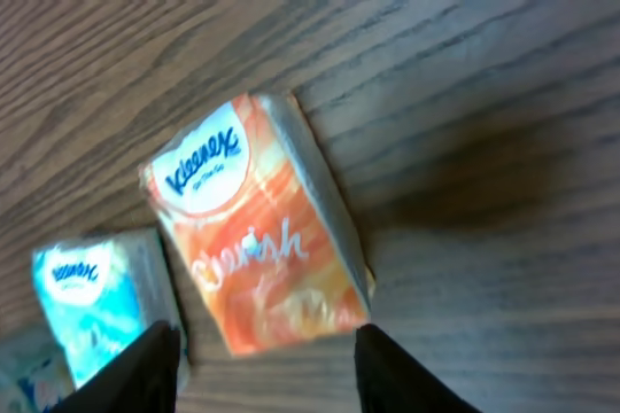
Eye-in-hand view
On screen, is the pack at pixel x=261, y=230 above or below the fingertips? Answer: In the picture, the pack at pixel x=261, y=230 is above the fingertips.
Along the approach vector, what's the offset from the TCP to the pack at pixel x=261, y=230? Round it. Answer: The pack at pixel x=261, y=230: 2 cm.
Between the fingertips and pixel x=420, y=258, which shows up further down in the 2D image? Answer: The fingertips are further down in the 2D image.
